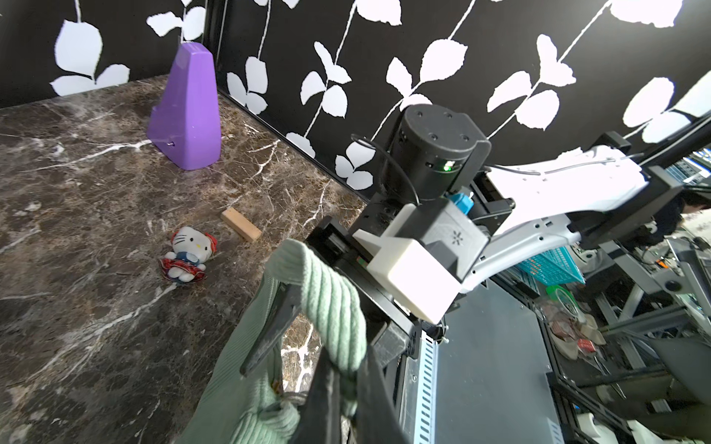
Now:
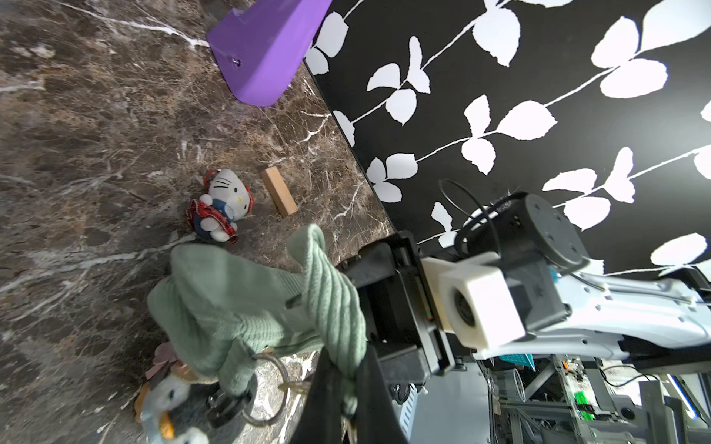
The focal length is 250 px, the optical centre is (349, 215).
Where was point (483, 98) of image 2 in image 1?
[395, 60]
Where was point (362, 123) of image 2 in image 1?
[313, 132]
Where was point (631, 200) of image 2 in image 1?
[573, 79]
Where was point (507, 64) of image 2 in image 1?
[399, 22]
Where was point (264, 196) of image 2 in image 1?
[229, 233]
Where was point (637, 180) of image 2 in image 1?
[567, 59]
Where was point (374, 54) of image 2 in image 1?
[294, 72]
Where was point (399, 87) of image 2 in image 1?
[325, 88]
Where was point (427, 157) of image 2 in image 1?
[376, 133]
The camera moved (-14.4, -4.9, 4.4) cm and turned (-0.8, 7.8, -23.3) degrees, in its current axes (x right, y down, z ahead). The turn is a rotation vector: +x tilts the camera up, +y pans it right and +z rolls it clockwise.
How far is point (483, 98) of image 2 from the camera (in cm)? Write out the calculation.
Same point in image 1: (395, 60)
Lens distortion: small, but non-square pixels can throw off triangulation
Estimated depth ≈ 56.3 cm
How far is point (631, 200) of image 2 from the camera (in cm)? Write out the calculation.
Same point in image 1: (573, 79)
Lens distortion: small, but non-square pixels can throw off triangulation
Estimated depth ≈ 53.1 cm
